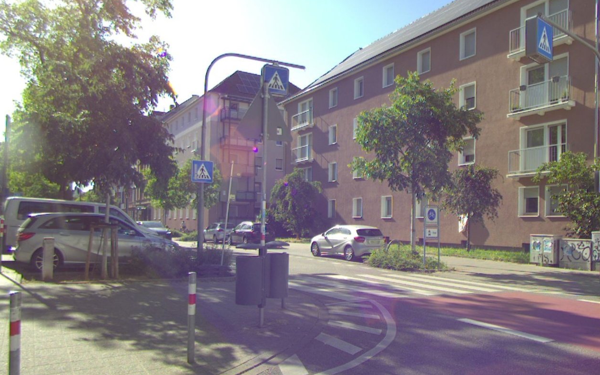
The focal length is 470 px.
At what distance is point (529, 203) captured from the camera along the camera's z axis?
72.7 feet

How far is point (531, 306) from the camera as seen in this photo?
26.2ft

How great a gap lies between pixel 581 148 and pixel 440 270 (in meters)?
9.96

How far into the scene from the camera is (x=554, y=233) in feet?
55.1

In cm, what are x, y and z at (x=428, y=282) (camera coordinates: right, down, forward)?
(315, 222, 1121)

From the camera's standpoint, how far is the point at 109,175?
9600 millimetres

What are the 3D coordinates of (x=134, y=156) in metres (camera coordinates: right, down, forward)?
(-3.98, -0.70, 11.58)

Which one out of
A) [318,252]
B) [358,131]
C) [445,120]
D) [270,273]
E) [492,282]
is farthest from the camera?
[318,252]

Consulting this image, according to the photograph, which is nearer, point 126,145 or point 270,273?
point 270,273

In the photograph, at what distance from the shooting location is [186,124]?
59097mm

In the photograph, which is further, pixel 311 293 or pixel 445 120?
pixel 445 120

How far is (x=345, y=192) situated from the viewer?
34752 mm

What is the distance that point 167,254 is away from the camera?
12099 mm

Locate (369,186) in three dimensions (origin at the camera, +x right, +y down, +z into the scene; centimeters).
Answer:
(479, -10, 3232)

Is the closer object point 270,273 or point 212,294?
point 270,273

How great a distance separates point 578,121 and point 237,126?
18.6 m

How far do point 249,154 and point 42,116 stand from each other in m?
43.9

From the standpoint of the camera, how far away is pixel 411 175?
1916 centimetres

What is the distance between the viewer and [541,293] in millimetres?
9721

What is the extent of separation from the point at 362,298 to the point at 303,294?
51.1 inches

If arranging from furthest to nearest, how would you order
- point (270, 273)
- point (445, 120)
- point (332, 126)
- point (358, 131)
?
1. point (332, 126)
2. point (358, 131)
3. point (445, 120)
4. point (270, 273)

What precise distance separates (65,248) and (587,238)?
16.3 metres

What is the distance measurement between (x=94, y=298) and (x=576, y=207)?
16.1m
